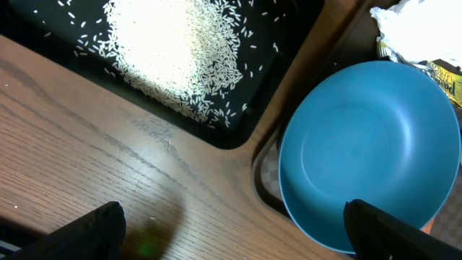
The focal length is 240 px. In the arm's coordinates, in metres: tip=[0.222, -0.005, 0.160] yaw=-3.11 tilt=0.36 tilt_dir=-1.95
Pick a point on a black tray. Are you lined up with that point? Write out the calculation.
Black tray: at (23, 27)
Where the gripper would land: (210, 145)
Error right in the image ~ -0.175 m
Error up in the image ~ 0.114 m
Image right, in the arm's axes = (cos(yaw), sin(yaw)) = (cos(-3.11), sin(-3.11)) = (-1.000, -0.032)
Image up, in the arm's axes = (-sin(yaw), cos(yaw)) = (0.032, -1.000)
Move = error right * image right + error up * image up = -0.175 * (-1.000, -0.032) + 0.114 * (0.032, -1.000) = (0.179, -0.108) m
New position = tip + move = (0.222, -0.005) + (0.179, -0.108) = (0.401, -0.113) m
Distance to move = sqrt(0.179**2 + (-0.108)**2) = 0.209 m
Lined up (within 0.02 m)? 0.209 >= 0.02, so no
